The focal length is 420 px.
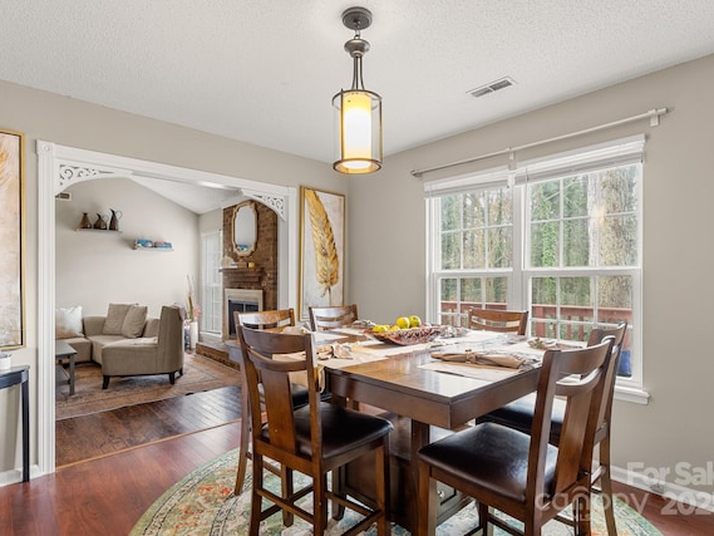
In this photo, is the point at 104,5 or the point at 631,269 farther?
the point at 631,269

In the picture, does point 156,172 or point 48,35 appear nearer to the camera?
point 48,35

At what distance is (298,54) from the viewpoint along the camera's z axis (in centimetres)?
234

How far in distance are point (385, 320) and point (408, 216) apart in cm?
107

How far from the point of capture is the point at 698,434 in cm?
238

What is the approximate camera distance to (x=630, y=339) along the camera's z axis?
273cm

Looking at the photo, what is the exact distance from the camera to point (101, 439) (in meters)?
3.23

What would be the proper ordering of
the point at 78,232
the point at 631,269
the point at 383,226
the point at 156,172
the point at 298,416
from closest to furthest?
the point at 298,416
the point at 631,269
the point at 156,172
the point at 383,226
the point at 78,232

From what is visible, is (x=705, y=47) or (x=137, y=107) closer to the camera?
(x=705, y=47)

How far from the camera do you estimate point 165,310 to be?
189 inches

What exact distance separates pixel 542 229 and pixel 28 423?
369cm

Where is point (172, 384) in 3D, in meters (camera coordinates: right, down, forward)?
(-2.13, 1.35, 4.86)

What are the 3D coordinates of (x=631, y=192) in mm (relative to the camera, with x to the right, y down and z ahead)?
(1793, -491, 2756)

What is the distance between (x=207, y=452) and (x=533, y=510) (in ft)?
7.94

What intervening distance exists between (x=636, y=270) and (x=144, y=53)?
126 inches

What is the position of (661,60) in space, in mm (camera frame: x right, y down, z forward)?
(1751, -1189, 2426)

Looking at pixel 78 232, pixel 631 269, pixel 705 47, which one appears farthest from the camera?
pixel 78 232

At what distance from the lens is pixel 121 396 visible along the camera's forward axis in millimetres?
4438

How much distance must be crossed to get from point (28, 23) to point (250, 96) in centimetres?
121

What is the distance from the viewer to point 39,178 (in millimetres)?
2694

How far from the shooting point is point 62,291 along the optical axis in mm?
6448

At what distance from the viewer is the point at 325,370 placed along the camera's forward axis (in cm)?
161

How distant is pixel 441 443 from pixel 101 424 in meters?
3.23
